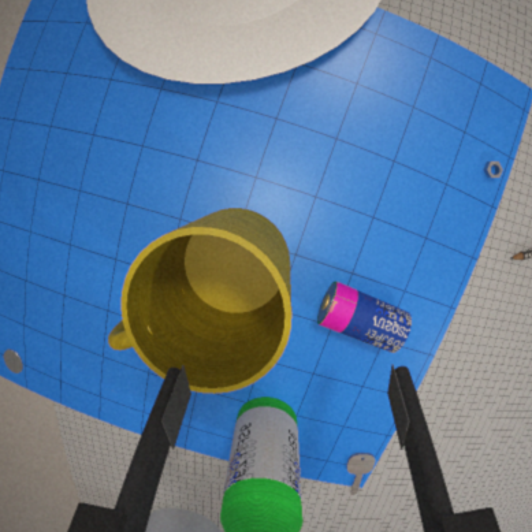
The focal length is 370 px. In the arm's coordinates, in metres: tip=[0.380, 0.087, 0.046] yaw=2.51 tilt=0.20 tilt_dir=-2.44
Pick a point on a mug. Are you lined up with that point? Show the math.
Mug: pixel (209, 301)
Going straight down, the gripper lands at: (286, 301)
Gap right in the image: about -0.058 m
Gap up in the image: about 0.002 m
Image right, in the arm's axes = (cos(yaw), sin(yaw)) = (cos(2.51), sin(2.51)) = (-0.807, 0.590)
Image up, in the arm's axes = (-sin(yaw), cos(yaw)) = (-0.590, -0.807)
Move = gap right * image right + gap up * image up = -0.058 * (-0.807, 0.590) + 0.002 * (-0.590, -0.807) = (0.046, -0.036) m
Goal = tip + move = (0.380, 0.087) + (0.046, -0.036) = (0.426, 0.051) m
Distance to move = sqrt(0.046^2 + (-0.036)^2) = 0.058 m
Lined up (within 0.02 m)? 0.058 >= 0.02, so no
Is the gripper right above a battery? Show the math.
Battery: pixel (364, 317)
Going straight down, the gripper lands at: (286, 301)
Gap right in the image: about 0.052 m
Gap up in the image: about -0.003 m
Image right, in the arm's axes = (cos(yaw), sin(yaw)) = (cos(2.51), sin(2.51)) = (-0.807, 0.590)
Image up, in the arm's axes = (-sin(yaw), cos(yaw)) = (-0.590, -0.807)
Move = gap right * image right + gap up * image up = 0.052 * (-0.807, 0.590) + (-0.003) * (-0.590, -0.807) = (-0.040, 0.033) m
Goal = tip + move = (0.380, 0.087) + (-0.040, 0.033) = (0.340, 0.120) m
Distance to move = sqrt((-0.040)^2 + 0.033^2) = 0.052 m
Lined up (within 0.02 m)? 0.052 >= 0.02, so no
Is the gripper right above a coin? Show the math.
Coin: pixel (12, 361)
Going straight down, the gripper lands at: (286, 301)
Gap right in the image: about -0.274 m
Gap up in the image: about -0.053 m
Image right, in the arm's axes = (cos(yaw), sin(yaw)) = (cos(2.51), sin(2.51)) = (-0.807, 0.590)
Image up, in the arm's axes = (-sin(yaw), cos(yaw)) = (-0.590, -0.807)
Move = gap right * image right + gap up * image up = -0.274 * (-0.807, 0.590) + (-0.053) * (-0.590, -0.807) = (0.252, -0.119) m
Goal = tip + move = (0.380, 0.087) + (0.252, -0.119) = (0.632, -0.032) m
Distance to move = sqrt(0.252^2 + (-0.119)^2) = 0.279 m
Lined up (within 0.02 m)? 0.279 >= 0.02, so no
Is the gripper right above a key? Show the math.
Key: pixel (360, 468)
Going straight down, the gripper lands at: (286, 301)
Gap right in the image: about 0.063 m
Gap up in the image: about -0.171 m
Image right, in the arm's axes = (cos(yaw), sin(yaw)) = (cos(2.51), sin(2.51)) = (-0.807, 0.590)
Image up, in the arm's axes = (-sin(yaw), cos(yaw)) = (-0.590, -0.807)
Move = gap right * image right + gap up * image up = 0.063 * (-0.807, 0.590) + (-0.171) * (-0.590, -0.807) = (0.050, 0.175) m
Goal = tip + move = (0.380, 0.087) + (0.050, 0.175) = (0.430, 0.262) m
Distance to move = sqrt(0.050^2 + 0.175^2) = 0.182 m
Lined up (within 0.02 m)? 0.182 >= 0.02, so no
